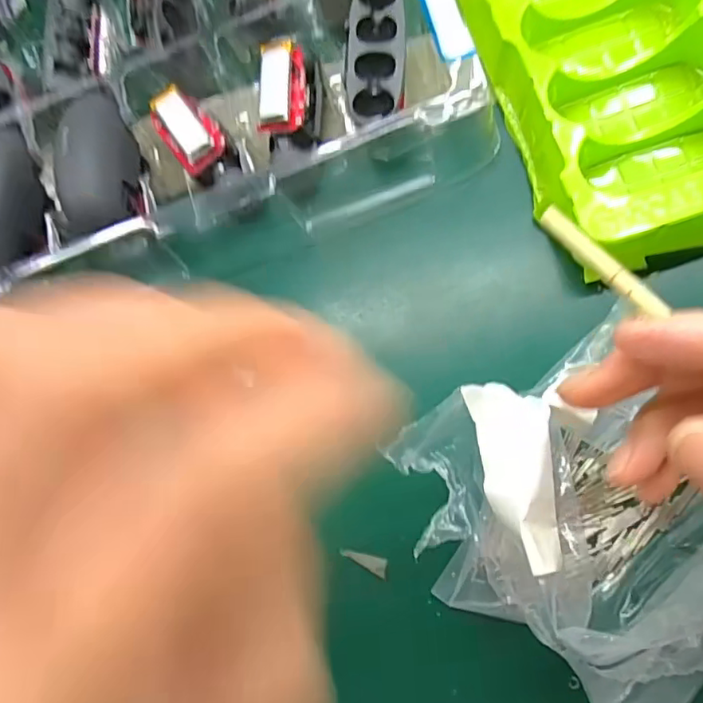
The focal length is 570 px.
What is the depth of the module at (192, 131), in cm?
24.0
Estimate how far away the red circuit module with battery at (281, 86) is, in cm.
23.5
